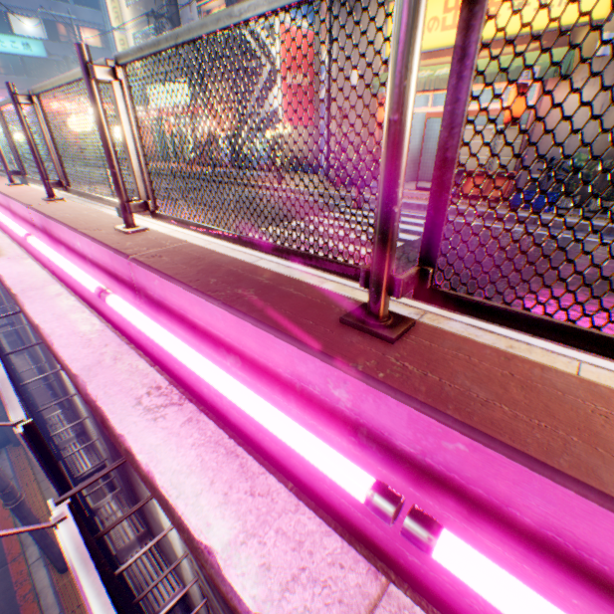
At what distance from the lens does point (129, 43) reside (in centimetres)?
2410

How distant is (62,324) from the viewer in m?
2.93

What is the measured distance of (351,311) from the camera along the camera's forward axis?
56.1 inches

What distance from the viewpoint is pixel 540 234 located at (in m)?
7.11

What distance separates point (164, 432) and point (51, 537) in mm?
6956

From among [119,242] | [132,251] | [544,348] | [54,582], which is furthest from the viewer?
[54,582]

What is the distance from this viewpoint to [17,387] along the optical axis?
419 centimetres

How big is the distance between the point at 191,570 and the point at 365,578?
3677 millimetres

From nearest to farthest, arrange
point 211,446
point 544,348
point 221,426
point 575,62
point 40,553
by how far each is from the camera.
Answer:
point 211,446 < point 221,426 < point 544,348 < point 40,553 < point 575,62

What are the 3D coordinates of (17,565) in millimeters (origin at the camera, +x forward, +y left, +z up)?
(6584, 6058, -5422)

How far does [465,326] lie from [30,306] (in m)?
4.48

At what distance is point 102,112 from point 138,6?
28.8 meters

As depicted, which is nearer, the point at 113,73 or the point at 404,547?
the point at 404,547

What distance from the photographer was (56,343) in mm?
2664

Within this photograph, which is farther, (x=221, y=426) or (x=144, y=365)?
(x=144, y=365)

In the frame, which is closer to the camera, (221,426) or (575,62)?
(221,426)

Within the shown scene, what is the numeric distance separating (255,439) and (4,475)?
236 inches

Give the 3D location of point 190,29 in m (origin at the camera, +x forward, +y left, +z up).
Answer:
(1.74, 0.63, 1.49)

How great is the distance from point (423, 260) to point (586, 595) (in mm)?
1096

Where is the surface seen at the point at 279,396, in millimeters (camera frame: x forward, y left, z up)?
(1511, 133, -429)

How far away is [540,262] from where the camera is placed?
5546 mm

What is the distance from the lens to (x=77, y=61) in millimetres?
24381

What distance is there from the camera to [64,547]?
187cm
